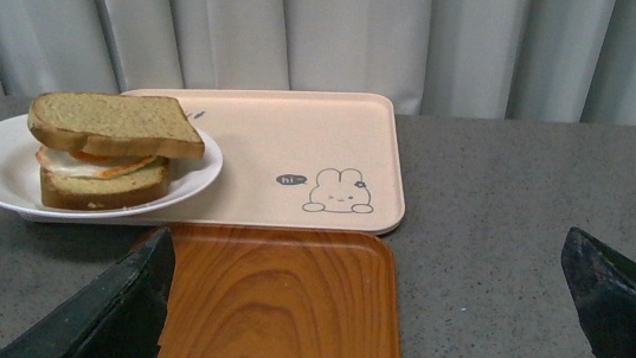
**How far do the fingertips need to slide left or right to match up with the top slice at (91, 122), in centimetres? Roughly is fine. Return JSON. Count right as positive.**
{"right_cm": -21}

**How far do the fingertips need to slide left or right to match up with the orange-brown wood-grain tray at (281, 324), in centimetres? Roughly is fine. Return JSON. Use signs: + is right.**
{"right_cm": -4}

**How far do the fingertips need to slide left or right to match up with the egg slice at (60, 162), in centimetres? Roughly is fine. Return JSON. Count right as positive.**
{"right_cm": -24}

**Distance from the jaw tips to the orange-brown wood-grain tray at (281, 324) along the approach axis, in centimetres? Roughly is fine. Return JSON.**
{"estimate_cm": 15}

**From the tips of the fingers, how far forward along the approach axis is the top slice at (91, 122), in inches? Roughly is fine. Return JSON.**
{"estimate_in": 12}

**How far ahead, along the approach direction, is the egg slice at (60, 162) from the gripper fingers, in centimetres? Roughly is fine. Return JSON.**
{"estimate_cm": 27}

